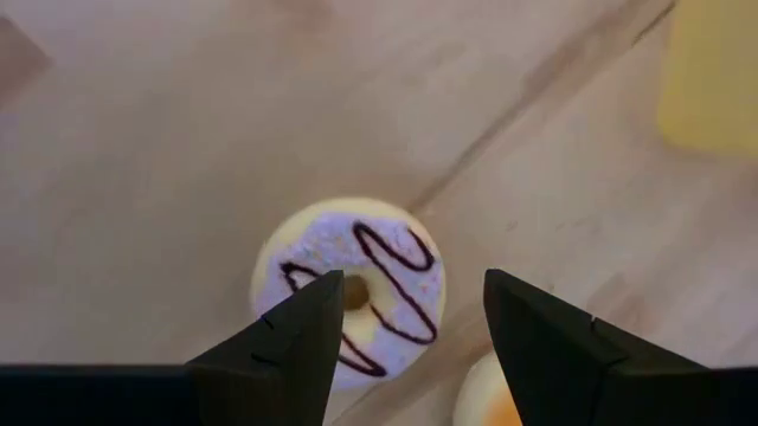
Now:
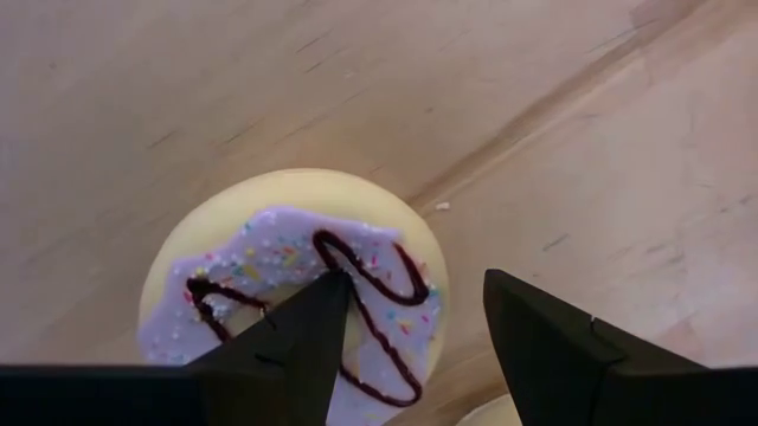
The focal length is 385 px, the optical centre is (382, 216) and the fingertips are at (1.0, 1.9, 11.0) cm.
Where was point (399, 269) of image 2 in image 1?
[414, 246]
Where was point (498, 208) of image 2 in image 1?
[465, 210]
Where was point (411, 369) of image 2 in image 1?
[429, 317]
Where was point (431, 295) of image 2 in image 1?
[436, 262]
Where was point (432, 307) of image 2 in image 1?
[437, 270]
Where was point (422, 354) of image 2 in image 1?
[434, 304]
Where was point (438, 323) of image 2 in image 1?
[442, 281]
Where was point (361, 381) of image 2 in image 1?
[397, 329]
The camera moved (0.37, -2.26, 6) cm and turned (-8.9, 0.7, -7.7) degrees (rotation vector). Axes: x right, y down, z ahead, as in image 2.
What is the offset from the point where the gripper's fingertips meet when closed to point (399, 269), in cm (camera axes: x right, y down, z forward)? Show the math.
In image 1: (414, 246)
Lens distortion: small
With the camera's turn undone = (414, 246) rotated by (8.9, -0.7, 7.7) degrees = (409, 190)
Disparity in y = 190 − 269 = -79 px
Pixels from centre = 190 − 216 = -26 px
Depth = (focal length × move down − pixels from centre × move ahead) / disparity = (385 × (-2.26) − (-26) × 6) / (-79) = (-870.1 − (-156)) / (-79) = -714.1 / (-79) = 9.0 cm
Right of the camera = (x − centre x) × depth / focal length = (399 − 382) × 9.0 / 385 = 0.4 cm
Down from the camera = (y − centre y) × depth / focal length = (269 − 216) × 9.0 / 385 = 1.2 cm
From the fingertips = (right, down, depth) − fingertips = (0.4, 1.2, 9.0) − (1.0, 1.9, 11.0) = (-0.6, -0.7, -2.0) cm
Between the fingers? maybe
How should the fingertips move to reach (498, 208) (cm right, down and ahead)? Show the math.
In image 1: (465, 210)
Lens distortion: small
With the camera's turn undone = (465, 210) rotated by (8.9, -0.7, 7.7) degrees = (465, 161)
Disparity in y = 161 − 208 = -47 px
Pixels from centre = 161 − 216 = -55 px
Depth = (focal length × move down − pixels from centre × move ahead) / disparity = (385 × (-2.26) − (-55) × 6) / (-47) = (-870.1 − (-330)) / (-47) = -540.1 / (-47) = 11.5 cm
Right of the camera = (x − centre x) × depth / focal length = (498 − 382) × 11.5 / 385 = 3.5 cm
Down from the camera = (y − centre y) × depth / focal length = (208 − 216) × 11.5 / 385 = -0.2 cm
From the fingertips = (right, down, depth) − fingertips = (3.5, -0.2, 11.5) − (1.0, 1.9, 11.0) = (2.5, -2.1, 0.5) cm
Between the fingers? no
